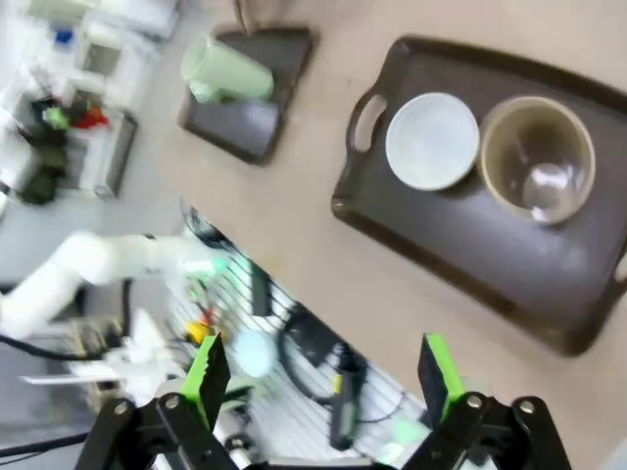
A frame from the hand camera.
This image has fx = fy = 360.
**Question:** Where along the depth axis is the surface at (545, 25), counting from the camera in centimeters? A rough figure will do. Leave out the unit.
**Answer:** 32

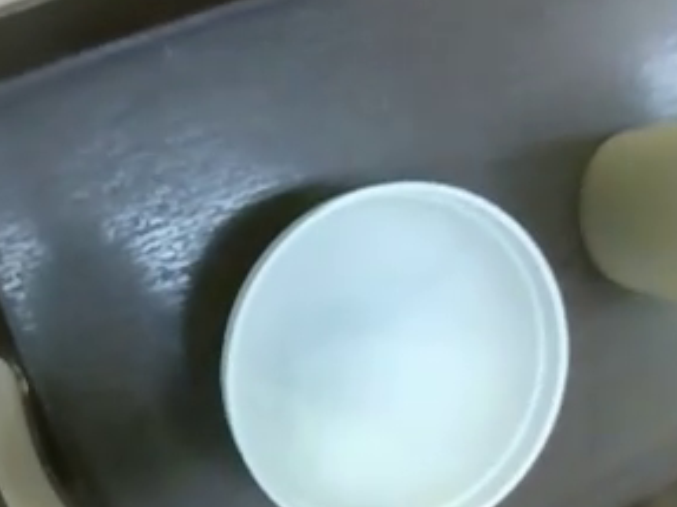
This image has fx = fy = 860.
**Question:** Where along the depth axis is the surface at (1, 281), counting from the camera in centimeters? A rough figure will do. Leave out the unit.
**Answer:** 27

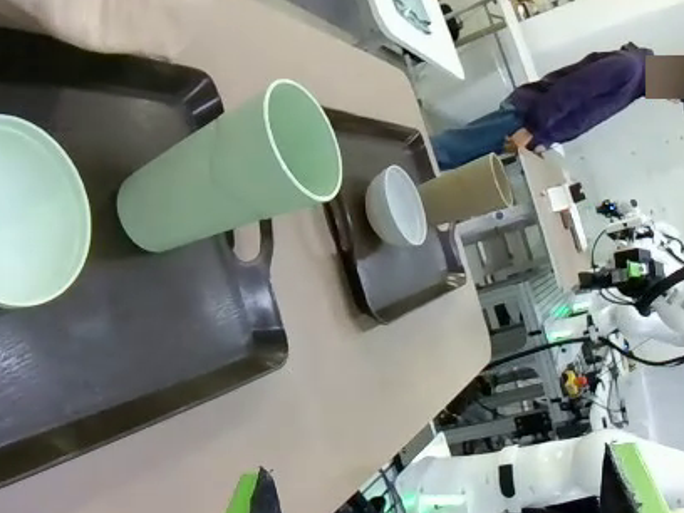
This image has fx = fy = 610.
**Question:** Where along the depth axis is the surface at (94, 304), counting from the camera in centimeters? A rough figure will do. Leave out the unit.
**Answer:** 45

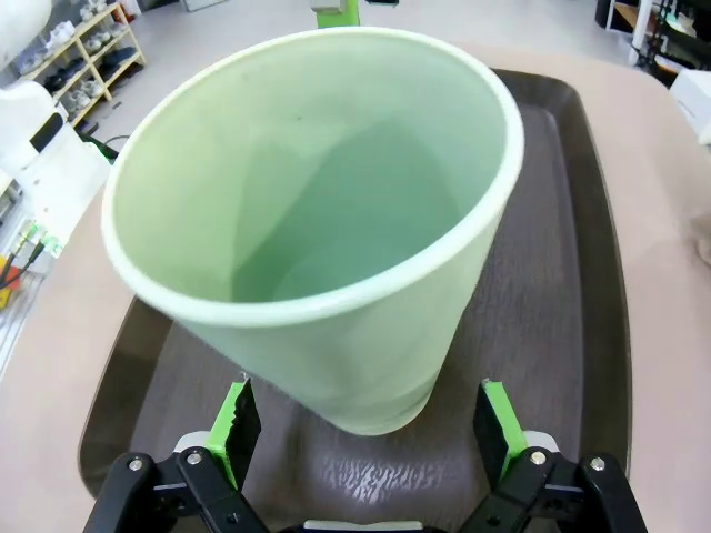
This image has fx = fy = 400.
**Question:** Where along the depth axis is the surface at (500, 411), counting from the camera in centimeters? A rough figure will do. Leave out the unit.
**Answer:** 11

